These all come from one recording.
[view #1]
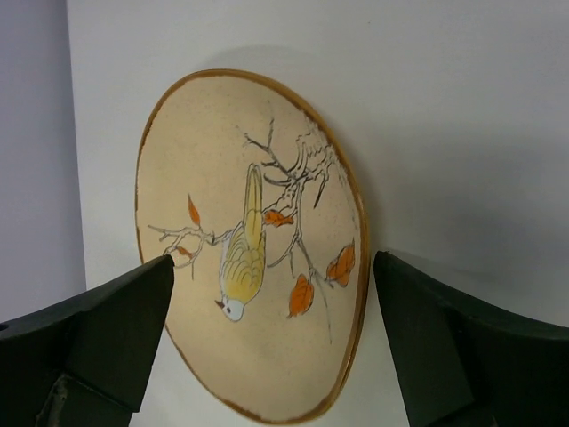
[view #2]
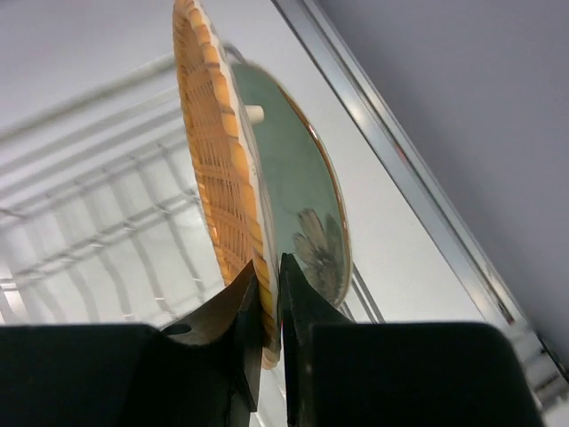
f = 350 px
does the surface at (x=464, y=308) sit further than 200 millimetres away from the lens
yes
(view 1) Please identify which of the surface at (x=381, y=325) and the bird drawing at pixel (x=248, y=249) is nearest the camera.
the surface at (x=381, y=325)
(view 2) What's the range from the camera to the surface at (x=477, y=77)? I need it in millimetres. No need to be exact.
286 millimetres
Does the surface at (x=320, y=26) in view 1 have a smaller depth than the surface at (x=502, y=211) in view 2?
yes
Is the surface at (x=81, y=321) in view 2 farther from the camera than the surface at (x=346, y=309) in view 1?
yes
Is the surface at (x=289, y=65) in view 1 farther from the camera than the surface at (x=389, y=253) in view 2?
no
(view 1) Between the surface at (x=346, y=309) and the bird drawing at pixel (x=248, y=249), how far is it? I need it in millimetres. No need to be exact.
72 millimetres
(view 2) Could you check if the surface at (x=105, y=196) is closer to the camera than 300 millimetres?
no
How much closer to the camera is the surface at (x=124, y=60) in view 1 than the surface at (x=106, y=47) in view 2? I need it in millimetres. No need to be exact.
118 millimetres
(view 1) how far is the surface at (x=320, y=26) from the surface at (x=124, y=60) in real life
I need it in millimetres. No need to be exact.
214 millimetres
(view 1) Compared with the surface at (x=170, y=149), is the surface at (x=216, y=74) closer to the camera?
yes
